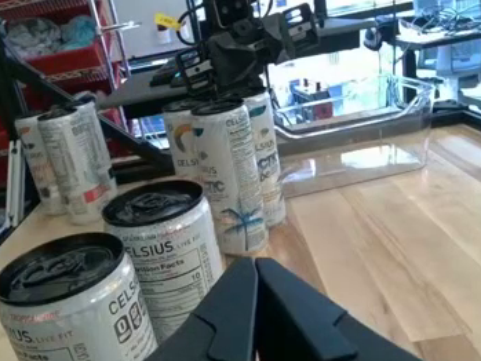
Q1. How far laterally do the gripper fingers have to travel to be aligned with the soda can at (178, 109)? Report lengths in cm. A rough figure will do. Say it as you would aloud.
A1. left: five centimetres

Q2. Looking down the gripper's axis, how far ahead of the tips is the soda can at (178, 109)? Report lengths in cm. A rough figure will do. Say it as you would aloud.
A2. thirty-five centimetres

